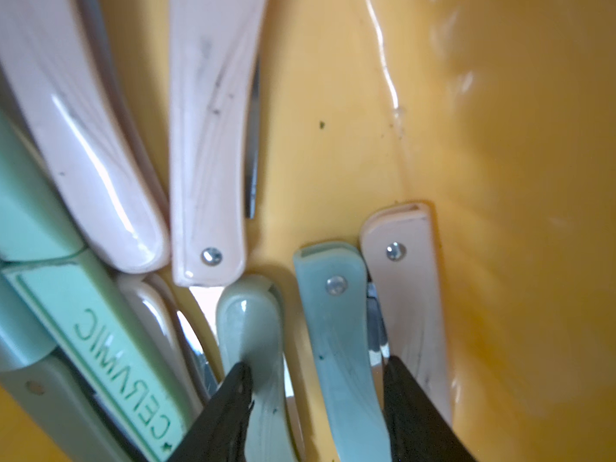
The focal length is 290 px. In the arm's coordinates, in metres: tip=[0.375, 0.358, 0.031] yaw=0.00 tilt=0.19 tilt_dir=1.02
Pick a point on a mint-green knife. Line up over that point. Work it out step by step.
Mint-green knife: pixel (42, 272)
Where the gripper would land: (315, 373)
Offset right in the image ~ -0.070 m
Offset up in the image ~ 0.041 m
Image right, in the arm's axes = (cos(yaw), sin(yaw)) = (cos(0.00), sin(0.00)) = (1.000, 0.000)
Image up, in the arm's axes = (-sin(yaw), cos(yaw)) = (0.000, 1.000)
Move = offset right * image right + offset up * image up = -0.070 * (1.000, 0.000) + 0.041 * (0.000, 1.000) = (-0.070, 0.041) m
Goal = tip + move = (0.375, 0.358) + (-0.070, 0.041) = (0.305, 0.399) m
Distance to move = sqrt((-0.070)**2 + 0.041**2) = 0.081 m
Lined up already (within 0.02 m)? 0.081 >= 0.02, so no
